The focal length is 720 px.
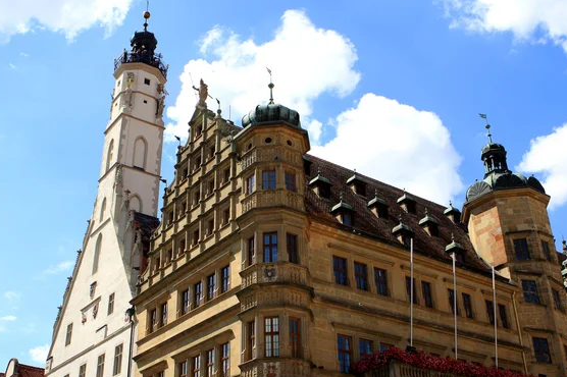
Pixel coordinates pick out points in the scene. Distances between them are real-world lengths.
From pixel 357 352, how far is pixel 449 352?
18.7 feet

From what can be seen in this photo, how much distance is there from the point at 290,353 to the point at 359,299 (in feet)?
17.8

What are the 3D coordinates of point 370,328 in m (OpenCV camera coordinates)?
(3.72, 5.97, 30.53)

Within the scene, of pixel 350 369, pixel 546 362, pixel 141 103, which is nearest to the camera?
pixel 350 369

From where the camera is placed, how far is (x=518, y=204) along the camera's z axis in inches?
1595

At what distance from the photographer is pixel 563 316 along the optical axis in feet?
128

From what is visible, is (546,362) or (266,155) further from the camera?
(546,362)

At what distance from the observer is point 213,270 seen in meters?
31.7

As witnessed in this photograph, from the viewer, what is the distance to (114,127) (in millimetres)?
51016

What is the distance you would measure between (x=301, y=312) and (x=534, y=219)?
1855 centimetres

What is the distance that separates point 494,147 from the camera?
144ft

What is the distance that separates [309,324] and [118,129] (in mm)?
27115

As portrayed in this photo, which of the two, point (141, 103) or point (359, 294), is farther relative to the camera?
point (141, 103)

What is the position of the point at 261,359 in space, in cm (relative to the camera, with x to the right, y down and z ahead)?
(-81, 628, 2634)

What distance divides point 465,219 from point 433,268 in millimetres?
9154

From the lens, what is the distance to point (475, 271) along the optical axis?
3663 cm

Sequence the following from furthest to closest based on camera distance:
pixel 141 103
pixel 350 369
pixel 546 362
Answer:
pixel 141 103 → pixel 546 362 → pixel 350 369

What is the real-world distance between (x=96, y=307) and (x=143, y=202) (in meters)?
8.58

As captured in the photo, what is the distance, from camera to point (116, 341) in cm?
3862

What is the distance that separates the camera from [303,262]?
28.9 meters

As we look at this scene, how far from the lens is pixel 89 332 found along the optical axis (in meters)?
42.3

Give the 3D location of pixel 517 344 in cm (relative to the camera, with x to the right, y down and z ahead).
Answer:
(1188, 795, 3640)

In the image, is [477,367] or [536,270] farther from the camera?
[536,270]
